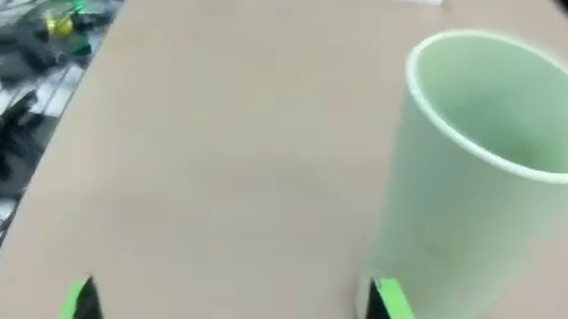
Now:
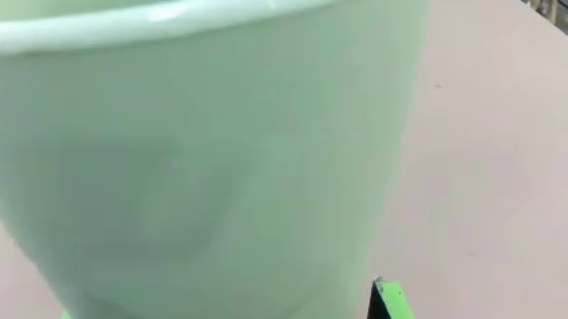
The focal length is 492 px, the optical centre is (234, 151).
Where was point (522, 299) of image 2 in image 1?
out of view
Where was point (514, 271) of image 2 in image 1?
[565, 257]
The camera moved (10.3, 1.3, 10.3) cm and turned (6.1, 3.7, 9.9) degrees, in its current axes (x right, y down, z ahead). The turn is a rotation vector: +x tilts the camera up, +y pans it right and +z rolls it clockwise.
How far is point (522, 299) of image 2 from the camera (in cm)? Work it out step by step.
In image 1: out of view, so can't triangulate
Depth by eye ≈ 18.2 cm
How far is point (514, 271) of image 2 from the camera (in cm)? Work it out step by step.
In image 1: (565, 257)
Lens distortion: too large to triangulate
Depth by eye ≈ 19.5 cm
